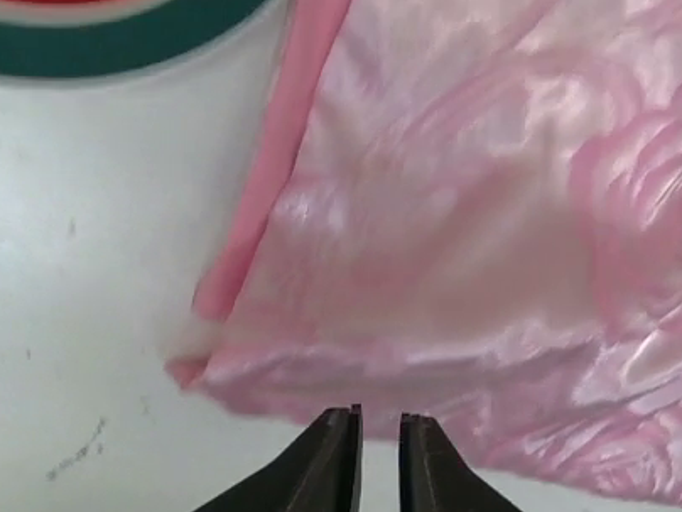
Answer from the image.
What is the lateral distance, with direction, from the gripper tips to the fabric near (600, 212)? Answer in inches. Write numbers in words.
right four inches
Find the depth of the fabric. Answer in inches. Write numbers in words.
eleven inches
